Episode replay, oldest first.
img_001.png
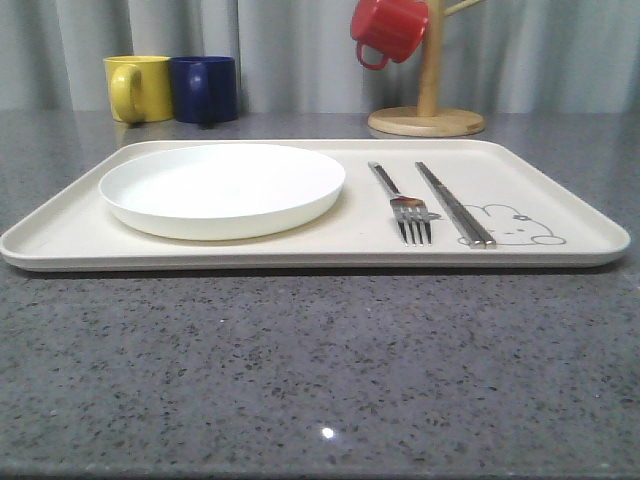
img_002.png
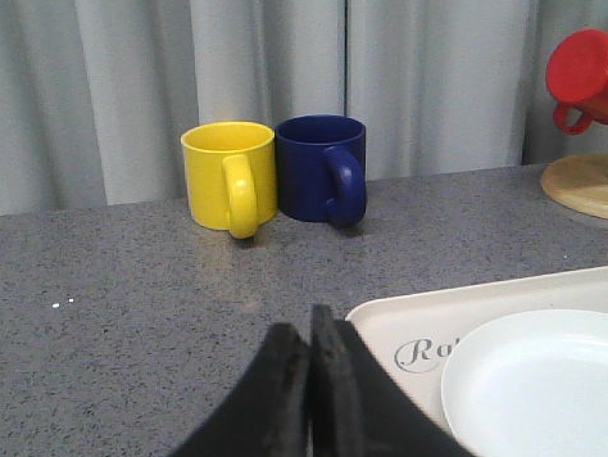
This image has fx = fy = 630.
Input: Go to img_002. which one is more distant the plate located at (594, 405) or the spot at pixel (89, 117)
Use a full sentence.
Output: From the camera's viewpoint, the farther of the plate located at (594, 405) and the spot at pixel (89, 117) is the spot at pixel (89, 117).
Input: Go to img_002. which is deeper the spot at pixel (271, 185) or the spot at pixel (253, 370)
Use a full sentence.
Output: Of the spot at pixel (271, 185) and the spot at pixel (253, 370), the one sitting further away is the spot at pixel (271, 185).
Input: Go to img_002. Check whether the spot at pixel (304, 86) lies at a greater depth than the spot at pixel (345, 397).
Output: yes
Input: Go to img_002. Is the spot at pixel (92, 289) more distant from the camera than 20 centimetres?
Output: yes
